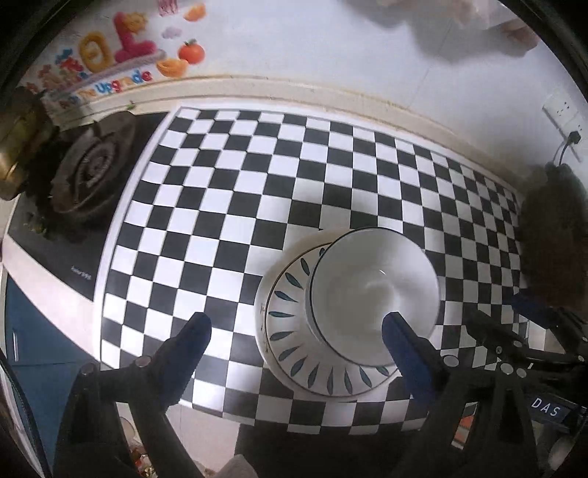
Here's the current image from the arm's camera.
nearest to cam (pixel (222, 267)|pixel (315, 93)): pixel (222, 267)
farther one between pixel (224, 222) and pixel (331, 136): pixel (331, 136)
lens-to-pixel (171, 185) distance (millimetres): 320
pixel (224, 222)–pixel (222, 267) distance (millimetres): 66
